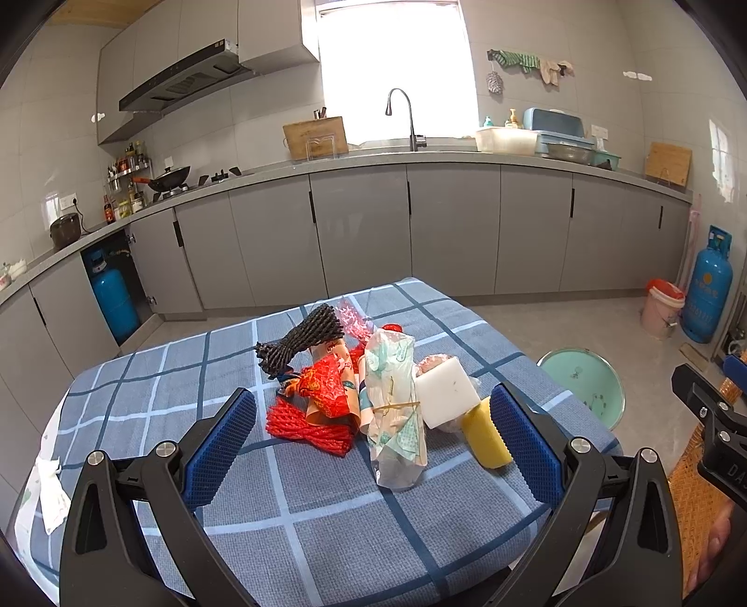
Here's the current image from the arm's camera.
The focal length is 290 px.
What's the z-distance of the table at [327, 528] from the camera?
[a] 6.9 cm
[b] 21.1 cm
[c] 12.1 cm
b

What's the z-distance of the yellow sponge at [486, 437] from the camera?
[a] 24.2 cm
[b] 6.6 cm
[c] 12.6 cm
a

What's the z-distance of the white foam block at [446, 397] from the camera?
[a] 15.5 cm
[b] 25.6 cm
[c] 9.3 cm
b

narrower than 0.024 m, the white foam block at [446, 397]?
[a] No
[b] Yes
a

